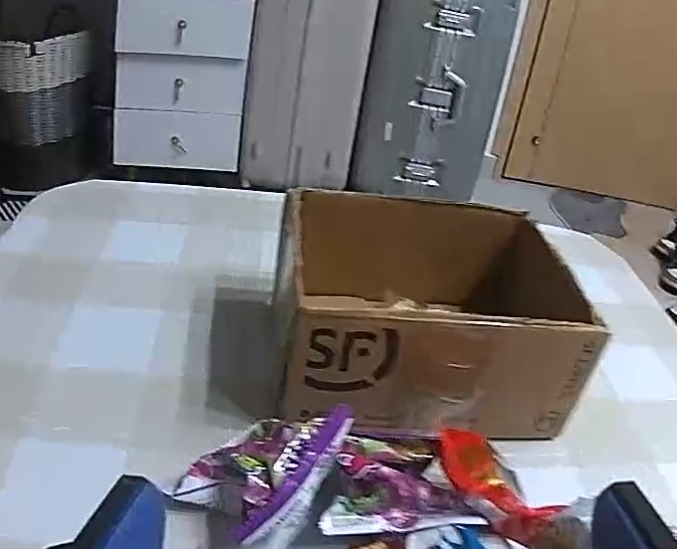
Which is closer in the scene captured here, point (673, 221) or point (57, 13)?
point (57, 13)

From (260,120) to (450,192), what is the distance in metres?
0.592

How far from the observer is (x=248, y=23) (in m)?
1.554

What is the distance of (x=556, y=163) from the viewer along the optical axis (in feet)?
7.879

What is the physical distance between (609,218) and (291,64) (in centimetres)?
142.7

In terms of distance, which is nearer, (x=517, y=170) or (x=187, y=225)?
(x=187, y=225)

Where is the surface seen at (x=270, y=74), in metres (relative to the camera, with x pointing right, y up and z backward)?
(-0.192, 0.552, -1.611)

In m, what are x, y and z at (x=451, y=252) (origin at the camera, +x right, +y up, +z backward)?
(0.106, 0.022, -0.570)

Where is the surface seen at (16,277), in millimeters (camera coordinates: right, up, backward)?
(-331, 1, -566)

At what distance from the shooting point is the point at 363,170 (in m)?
1.740

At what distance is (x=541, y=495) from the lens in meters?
0.418

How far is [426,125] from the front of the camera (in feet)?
5.479

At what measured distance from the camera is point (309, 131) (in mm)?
1687

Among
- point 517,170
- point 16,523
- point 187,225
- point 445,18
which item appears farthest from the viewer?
point 517,170

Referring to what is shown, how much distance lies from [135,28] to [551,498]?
64.06 inches

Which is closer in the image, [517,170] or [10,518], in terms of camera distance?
[10,518]

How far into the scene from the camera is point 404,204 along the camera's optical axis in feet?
1.803

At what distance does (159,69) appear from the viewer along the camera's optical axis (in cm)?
164.5

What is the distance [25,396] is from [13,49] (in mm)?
1578

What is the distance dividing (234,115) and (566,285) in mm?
1413

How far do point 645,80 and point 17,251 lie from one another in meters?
2.404

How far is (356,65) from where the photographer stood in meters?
1.575

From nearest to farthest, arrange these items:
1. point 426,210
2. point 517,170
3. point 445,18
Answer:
point 426,210, point 445,18, point 517,170
